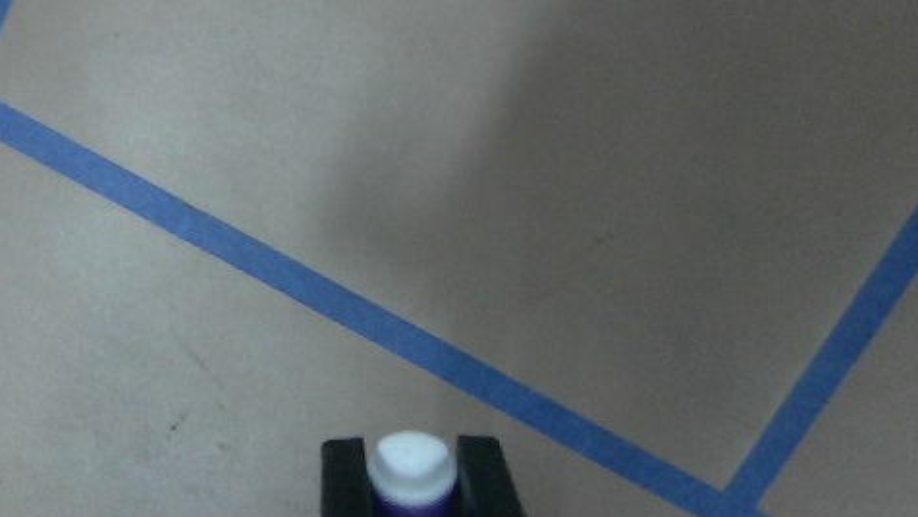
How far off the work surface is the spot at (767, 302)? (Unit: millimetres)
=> 0
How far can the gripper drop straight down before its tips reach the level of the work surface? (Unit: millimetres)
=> 88
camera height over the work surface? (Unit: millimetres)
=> 235
